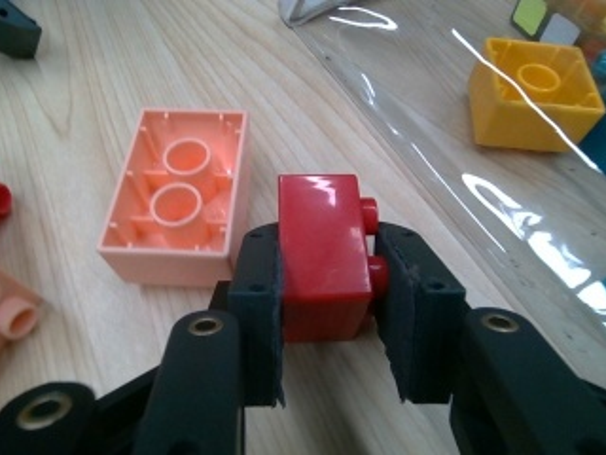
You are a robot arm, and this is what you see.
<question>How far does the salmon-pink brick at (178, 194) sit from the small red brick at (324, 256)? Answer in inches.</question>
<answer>Approx. 1.8 inches</answer>
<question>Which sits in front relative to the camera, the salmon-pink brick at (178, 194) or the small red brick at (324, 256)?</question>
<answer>The small red brick</answer>
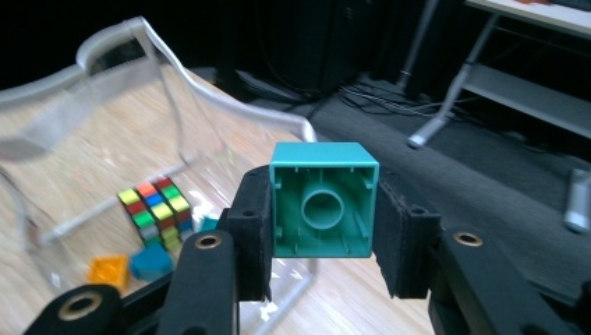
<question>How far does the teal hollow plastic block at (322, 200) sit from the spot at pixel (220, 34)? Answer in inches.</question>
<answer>Approx. 63.2 inches</answer>
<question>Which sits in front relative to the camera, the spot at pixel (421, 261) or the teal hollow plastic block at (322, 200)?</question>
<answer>The spot at pixel (421, 261)</answer>
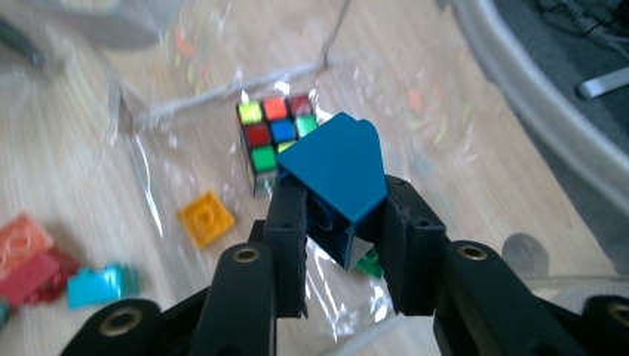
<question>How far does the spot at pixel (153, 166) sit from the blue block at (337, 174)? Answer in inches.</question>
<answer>Approx. 8.7 inches</answer>
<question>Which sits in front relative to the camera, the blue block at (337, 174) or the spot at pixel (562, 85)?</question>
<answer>The blue block at (337, 174)</answer>
